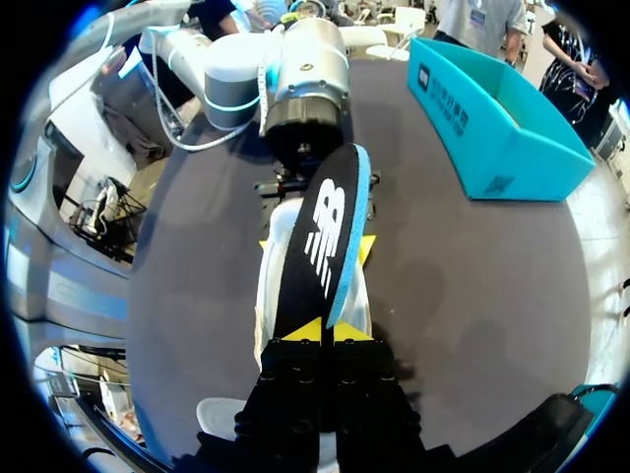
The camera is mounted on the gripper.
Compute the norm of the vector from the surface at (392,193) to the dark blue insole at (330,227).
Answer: approx. 7.7 inches
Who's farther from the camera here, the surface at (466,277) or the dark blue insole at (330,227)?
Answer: the surface at (466,277)
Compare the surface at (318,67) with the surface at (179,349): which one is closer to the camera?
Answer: the surface at (318,67)
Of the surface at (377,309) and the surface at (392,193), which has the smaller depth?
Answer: the surface at (377,309)
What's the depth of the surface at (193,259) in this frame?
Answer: approx. 10.8 inches
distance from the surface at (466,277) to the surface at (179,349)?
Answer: approx. 16.3 inches
